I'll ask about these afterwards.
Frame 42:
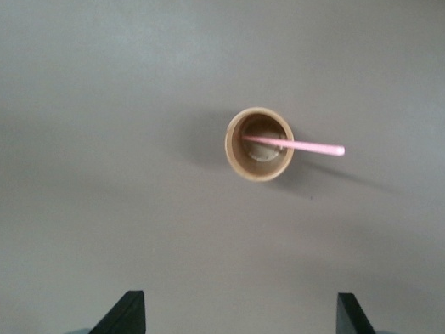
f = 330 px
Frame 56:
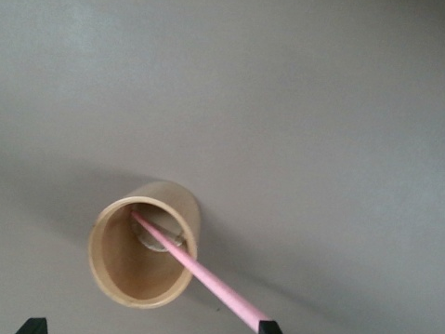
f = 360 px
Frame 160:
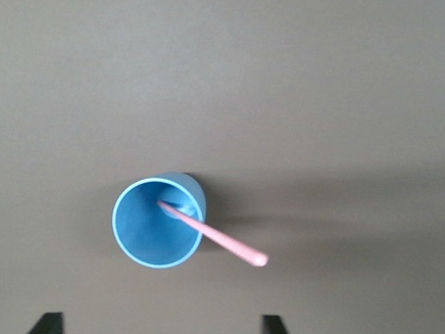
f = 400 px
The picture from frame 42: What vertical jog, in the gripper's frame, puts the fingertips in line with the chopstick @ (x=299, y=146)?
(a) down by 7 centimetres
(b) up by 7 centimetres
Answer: (b) up by 7 centimetres
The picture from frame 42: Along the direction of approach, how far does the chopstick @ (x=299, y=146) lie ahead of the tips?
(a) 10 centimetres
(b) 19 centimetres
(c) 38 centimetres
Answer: (b) 19 centimetres
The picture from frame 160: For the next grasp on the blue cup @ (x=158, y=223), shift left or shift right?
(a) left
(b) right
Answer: (a) left
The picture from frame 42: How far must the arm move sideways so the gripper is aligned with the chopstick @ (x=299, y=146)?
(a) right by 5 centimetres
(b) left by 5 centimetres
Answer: (a) right by 5 centimetres
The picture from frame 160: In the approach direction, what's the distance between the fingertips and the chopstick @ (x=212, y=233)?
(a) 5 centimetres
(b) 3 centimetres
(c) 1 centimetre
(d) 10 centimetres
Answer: (d) 10 centimetres
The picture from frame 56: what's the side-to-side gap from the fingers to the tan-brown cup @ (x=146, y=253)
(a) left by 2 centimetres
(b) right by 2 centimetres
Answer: (a) left by 2 centimetres
